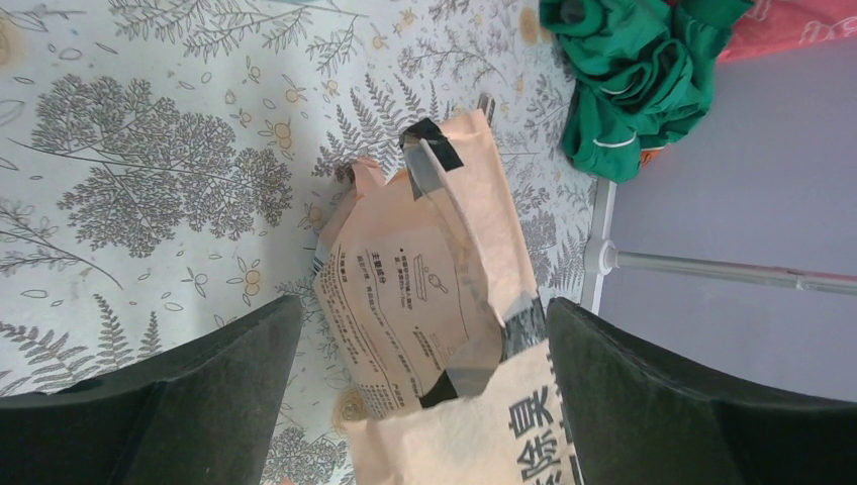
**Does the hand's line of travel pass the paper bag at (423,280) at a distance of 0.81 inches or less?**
No

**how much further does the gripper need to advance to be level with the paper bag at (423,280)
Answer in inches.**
Roughly 1.3 inches

